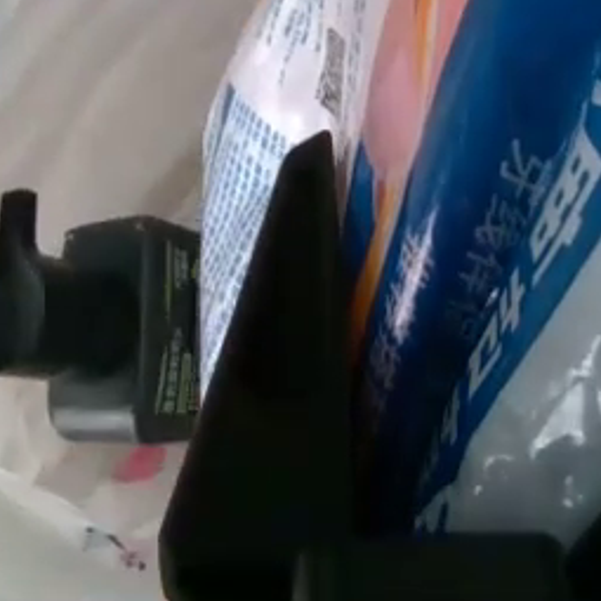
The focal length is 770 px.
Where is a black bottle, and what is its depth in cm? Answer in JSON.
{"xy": [81, 319], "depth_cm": 19.0}
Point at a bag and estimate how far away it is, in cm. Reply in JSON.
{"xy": [38, 78], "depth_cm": 25.1}
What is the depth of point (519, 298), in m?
0.067
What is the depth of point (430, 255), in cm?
7.0
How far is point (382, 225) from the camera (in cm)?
7.8
